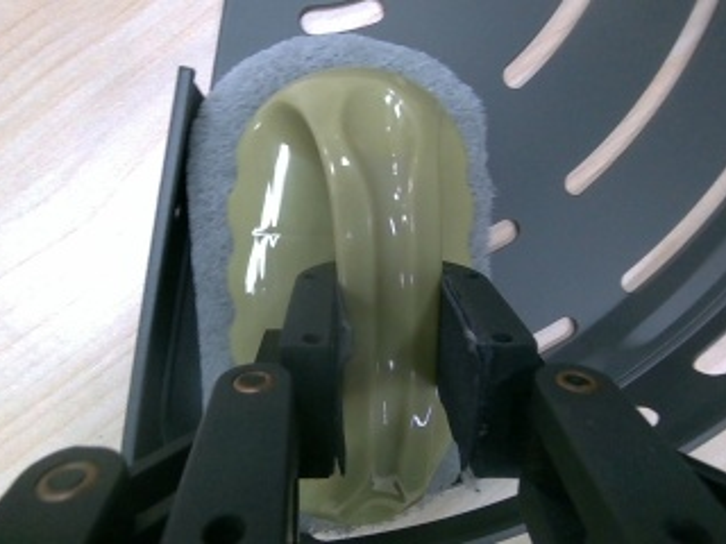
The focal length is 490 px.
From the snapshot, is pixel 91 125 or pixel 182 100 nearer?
pixel 182 100

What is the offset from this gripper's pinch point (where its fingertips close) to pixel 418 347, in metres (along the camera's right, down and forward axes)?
(0.007, 0.008, -0.015)

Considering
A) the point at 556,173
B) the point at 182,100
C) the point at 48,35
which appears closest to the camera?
the point at 182,100

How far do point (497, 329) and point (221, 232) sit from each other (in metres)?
0.06

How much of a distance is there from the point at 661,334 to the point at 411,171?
0.434 ft

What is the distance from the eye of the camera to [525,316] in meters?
0.17

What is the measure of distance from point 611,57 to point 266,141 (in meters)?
0.13

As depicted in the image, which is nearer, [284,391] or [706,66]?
[284,391]

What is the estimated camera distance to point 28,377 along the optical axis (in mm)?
146

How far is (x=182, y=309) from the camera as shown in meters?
0.15

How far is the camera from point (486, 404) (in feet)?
0.26

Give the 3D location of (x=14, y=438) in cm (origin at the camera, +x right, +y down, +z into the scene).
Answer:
(-10.9, 5.2, 14.8)

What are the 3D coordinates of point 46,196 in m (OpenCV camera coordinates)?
(-0.094, -0.023, 0.141)

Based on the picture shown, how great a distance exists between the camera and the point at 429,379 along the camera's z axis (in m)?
0.10

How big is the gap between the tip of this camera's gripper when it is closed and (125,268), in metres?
0.08

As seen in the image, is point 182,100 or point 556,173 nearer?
point 182,100

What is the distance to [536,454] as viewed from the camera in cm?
7.4

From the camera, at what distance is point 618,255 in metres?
0.17

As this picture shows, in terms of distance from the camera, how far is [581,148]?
165 mm

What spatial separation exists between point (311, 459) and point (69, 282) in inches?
4.29

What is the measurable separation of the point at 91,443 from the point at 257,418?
0.12 meters

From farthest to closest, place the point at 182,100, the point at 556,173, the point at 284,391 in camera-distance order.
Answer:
the point at 556,173
the point at 182,100
the point at 284,391

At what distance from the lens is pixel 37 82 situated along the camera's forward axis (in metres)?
0.14

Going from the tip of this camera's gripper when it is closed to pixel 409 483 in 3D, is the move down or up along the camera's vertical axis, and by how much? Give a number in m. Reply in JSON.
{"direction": "down", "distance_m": 0.039}

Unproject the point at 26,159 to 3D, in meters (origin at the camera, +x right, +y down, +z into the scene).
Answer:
(-0.099, -0.033, 0.139)

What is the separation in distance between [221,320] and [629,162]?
14.2 centimetres

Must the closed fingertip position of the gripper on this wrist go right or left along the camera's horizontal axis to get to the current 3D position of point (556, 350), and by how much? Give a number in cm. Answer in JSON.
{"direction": "right", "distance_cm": 6.3}
